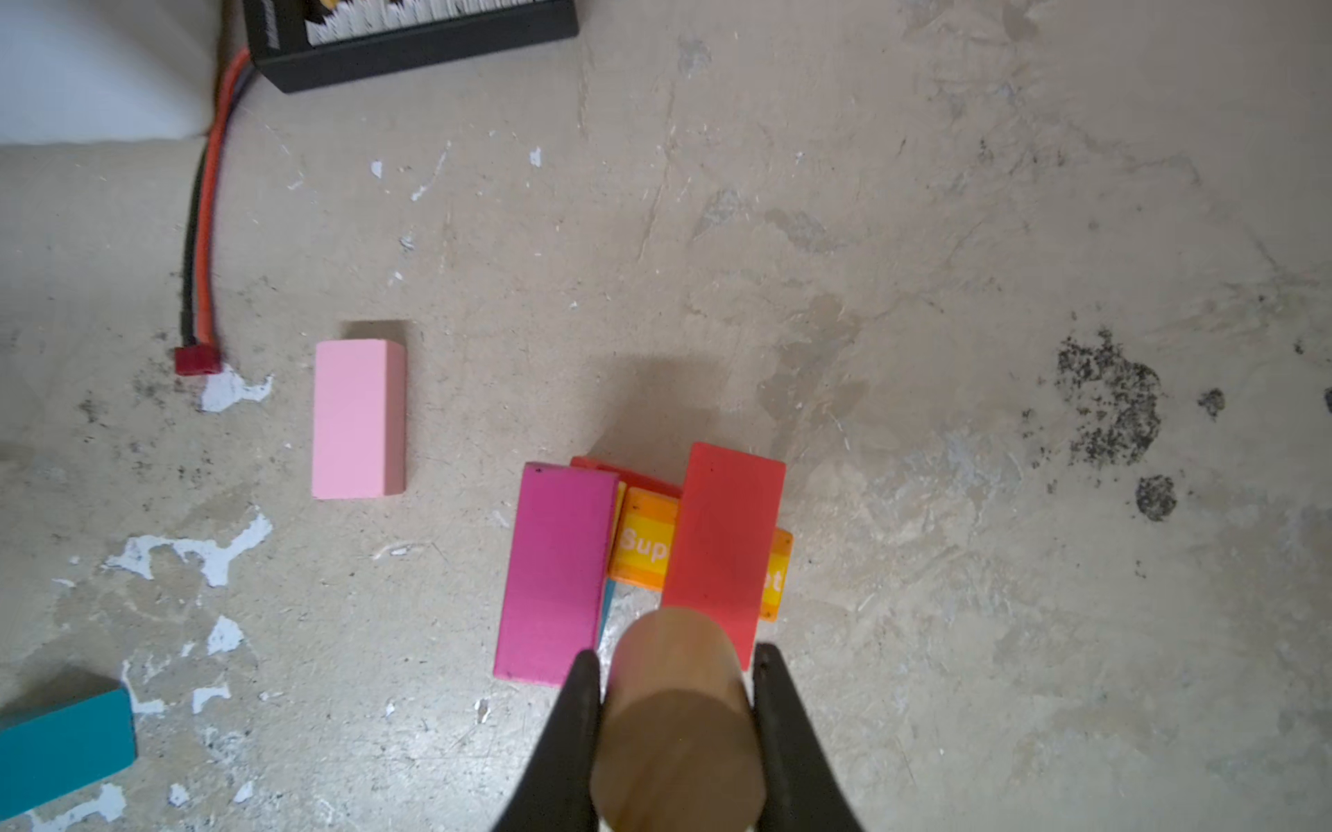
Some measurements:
In a depth visualization where nearer surfaces are drawn brighter, which would appear darker, the tan round block near 677,726 or the pink block near 358,418?
The pink block
Which of the red bar near 723,532 or the tan round block near 677,726 sits with a smaller gap to the image's upper border?
The red bar
If I put my fingers on the right side of the red bar near 723,532, from the camera's view, are they between the red bar near 723,532 and the pink block near 358,418?
No
If a robot cleared objects in order of distance from the camera, farthest first, would the tan round block near 677,726 be cleared before the red bar near 723,532?
No
A curtain drawn across the picture starting from the right side would cover which first, the pink block near 358,418 or the tan round block near 677,726?
The tan round block
